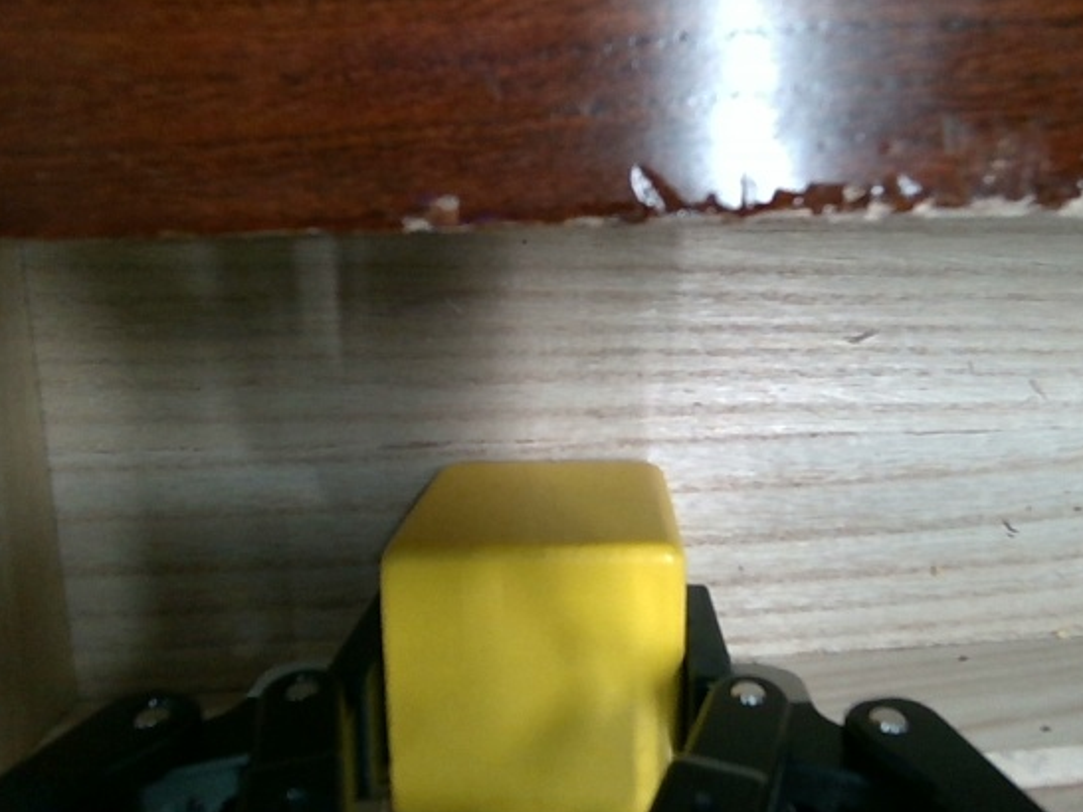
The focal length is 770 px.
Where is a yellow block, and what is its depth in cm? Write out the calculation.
Location: (531, 577)
Edge pixels: (385, 639), (684, 639)
Apparent size = 684 - 385 = 299 px
True size ≈ 4.9 cm
Distance from the camera = focal length · true size / apparent size = 770 · 4.9 / 299 = 12.6 cm
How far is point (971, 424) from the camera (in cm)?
18.2
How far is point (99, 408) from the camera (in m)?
0.162
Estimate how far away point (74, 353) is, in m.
0.160
